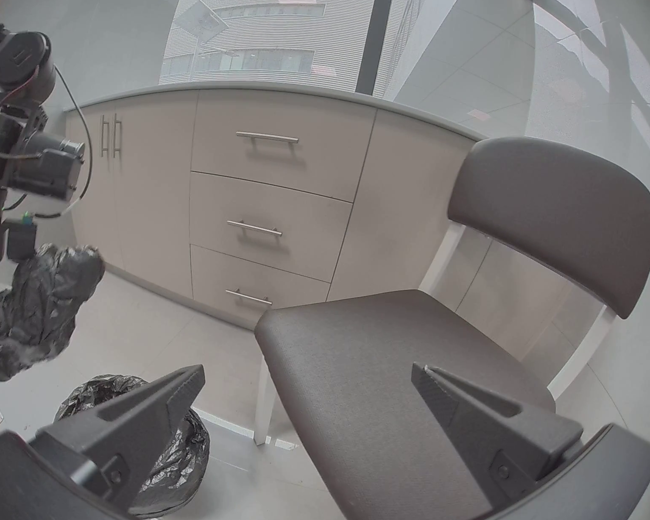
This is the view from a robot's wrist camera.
Q: Compute the depth of the point at column 464, row 392 in camera coordinates.
A: ~6.2 cm
Q: If I drew a straight line from the point at column 464, row 392 to the point at column 375, row 171, how long would it be?
A: ~47.9 cm
Q: How much further from the lens than the point at column 412, row 120 is the point at column 244, row 411?
A: ~10.2 cm
Q: Give me the depth of the point at column 375, row 171.
A: ~47.1 cm
Q: Tell me the distance from the viewpoint to the point at column 199, row 443.
A: ~25.7 cm
Q: how far the point at column 199, row 443 from the point at column 412, row 120
A: ~73.5 cm
Q: Order the point at column 187, row 166 and the point at column 484, row 205 by distance to the camera: which is closest?
A: the point at column 484, row 205
Q: Determine the distance from the point at column 187, row 166 to the point at column 244, row 411.
A: ~70.1 cm
